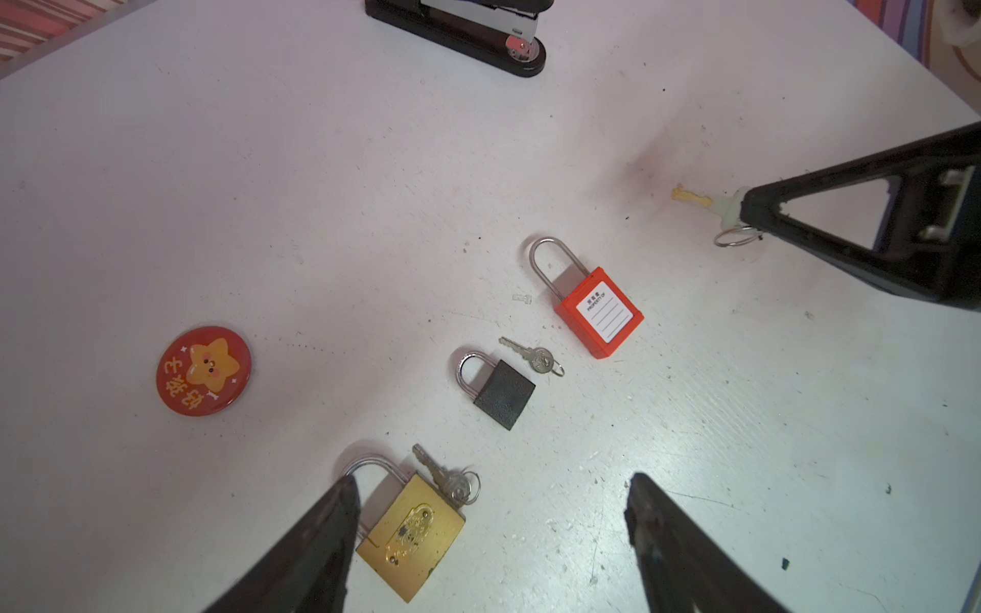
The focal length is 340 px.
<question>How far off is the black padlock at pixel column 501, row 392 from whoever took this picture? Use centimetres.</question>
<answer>21.8 centimeters</answer>
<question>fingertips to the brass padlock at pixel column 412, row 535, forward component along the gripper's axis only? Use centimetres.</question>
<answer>5.4 centimeters</answer>
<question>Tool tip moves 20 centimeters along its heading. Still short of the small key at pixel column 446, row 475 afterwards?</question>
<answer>Nope</answer>
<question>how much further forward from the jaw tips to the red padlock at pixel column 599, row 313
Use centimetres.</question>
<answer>13.9 centimeters</answer>
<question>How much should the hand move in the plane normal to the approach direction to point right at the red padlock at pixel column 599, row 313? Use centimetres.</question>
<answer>Right 7.3 centimeters, down 2.2 centimeters</answer>
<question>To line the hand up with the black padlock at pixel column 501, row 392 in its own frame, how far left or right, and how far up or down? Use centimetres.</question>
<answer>Right 0.7 centimeters, down 5.8 centimeters</answer>
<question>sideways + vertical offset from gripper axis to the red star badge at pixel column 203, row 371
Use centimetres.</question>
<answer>Left 17.1 centimeters, down 3.9 centimeters</answer>
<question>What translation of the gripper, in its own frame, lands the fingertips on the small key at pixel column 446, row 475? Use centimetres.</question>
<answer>Left 2.7 centimeters, down 9.7 centimeters, forward 8.3 centimeters</answer>
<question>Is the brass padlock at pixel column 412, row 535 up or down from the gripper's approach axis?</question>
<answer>Down</answer>
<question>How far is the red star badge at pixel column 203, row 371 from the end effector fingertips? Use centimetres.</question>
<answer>20.5 centimeters</answer>
